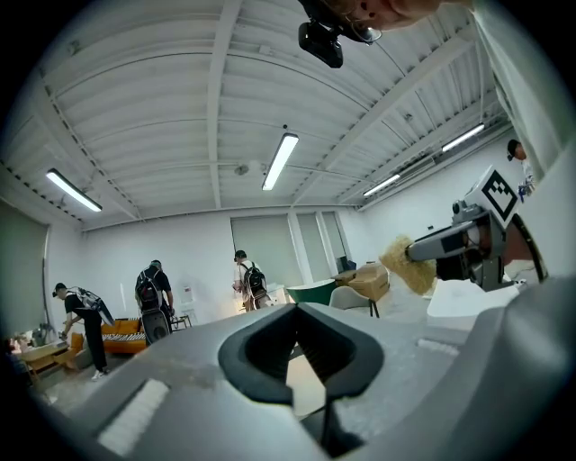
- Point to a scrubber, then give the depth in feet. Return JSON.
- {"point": [406, 264], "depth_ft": 0.5}
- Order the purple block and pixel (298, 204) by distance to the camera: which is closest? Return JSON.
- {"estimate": null}
